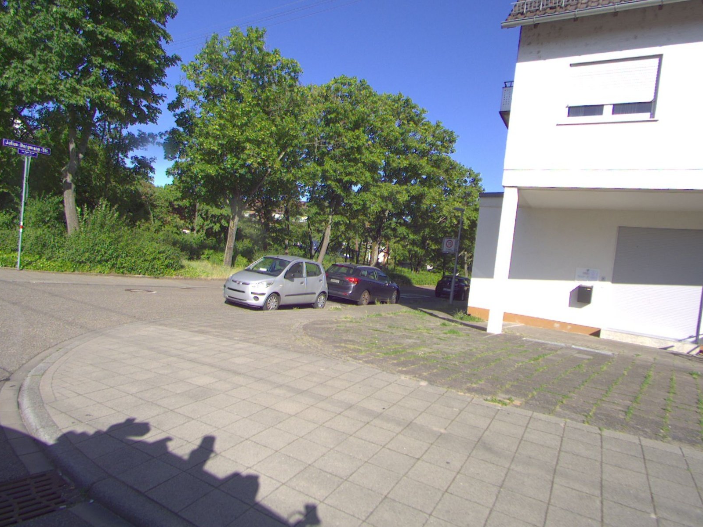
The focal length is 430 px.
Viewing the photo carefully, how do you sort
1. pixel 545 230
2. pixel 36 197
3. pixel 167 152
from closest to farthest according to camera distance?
pixel 545 230
pixel 36 197
pixel 167 152

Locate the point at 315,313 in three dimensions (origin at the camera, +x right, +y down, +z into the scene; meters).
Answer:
(-1.02, 1.36, 12.09)

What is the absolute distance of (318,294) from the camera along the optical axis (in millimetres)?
13617

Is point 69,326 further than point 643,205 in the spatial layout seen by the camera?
No

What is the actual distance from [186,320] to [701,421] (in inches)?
326

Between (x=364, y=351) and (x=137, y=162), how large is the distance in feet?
64.5

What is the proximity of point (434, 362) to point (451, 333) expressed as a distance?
3.60m

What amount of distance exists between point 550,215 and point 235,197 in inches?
576

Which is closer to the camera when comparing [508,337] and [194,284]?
[508,337]

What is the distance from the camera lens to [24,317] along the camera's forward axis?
7.24 m

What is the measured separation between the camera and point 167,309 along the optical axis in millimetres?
10120

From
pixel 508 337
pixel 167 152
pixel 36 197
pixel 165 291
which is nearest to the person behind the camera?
pixel 508 337

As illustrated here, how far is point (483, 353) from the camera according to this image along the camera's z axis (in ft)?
25.4

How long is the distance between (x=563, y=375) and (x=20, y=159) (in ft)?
59.0

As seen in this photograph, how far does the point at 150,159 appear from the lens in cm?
2222

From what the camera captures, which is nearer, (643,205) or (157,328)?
(157,328)

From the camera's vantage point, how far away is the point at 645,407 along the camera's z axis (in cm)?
514

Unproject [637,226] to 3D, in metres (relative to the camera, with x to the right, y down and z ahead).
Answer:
(7.51, -0.93, 11.62)

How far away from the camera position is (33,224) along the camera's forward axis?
15.5 metres

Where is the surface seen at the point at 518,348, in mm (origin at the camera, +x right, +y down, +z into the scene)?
(3330, 1649, 8695)

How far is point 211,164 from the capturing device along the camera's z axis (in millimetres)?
18588

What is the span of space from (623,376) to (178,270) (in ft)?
52.9

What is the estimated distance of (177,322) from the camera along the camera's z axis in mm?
8524
